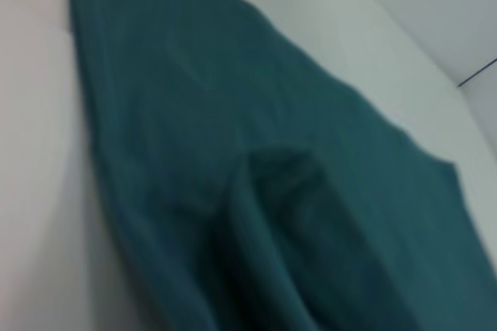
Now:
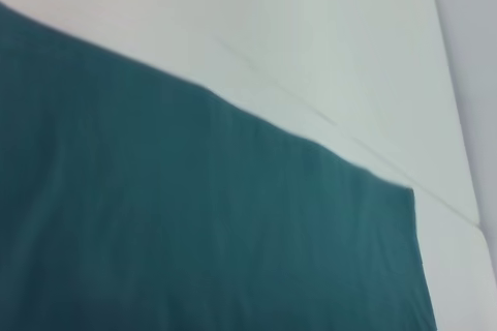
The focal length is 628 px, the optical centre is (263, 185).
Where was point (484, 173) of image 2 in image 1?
out of view
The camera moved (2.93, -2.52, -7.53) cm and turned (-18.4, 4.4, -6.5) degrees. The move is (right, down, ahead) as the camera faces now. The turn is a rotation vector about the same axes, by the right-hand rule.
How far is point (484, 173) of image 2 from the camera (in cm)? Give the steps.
Match in image 1: out of view, so can't triangulate
Depth ≈ 97.3 cm
